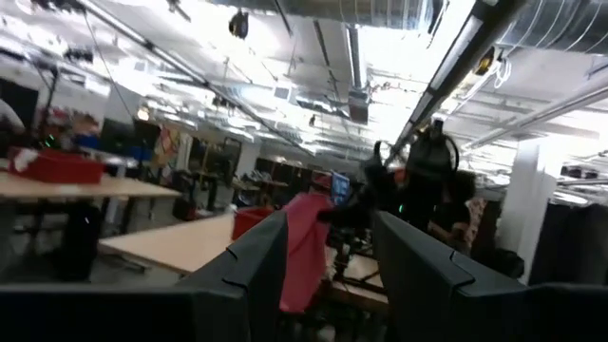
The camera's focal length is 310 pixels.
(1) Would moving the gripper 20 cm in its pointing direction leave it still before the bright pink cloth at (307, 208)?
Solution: Yep.
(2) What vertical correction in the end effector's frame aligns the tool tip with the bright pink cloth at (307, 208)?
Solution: 18.5 cm down.
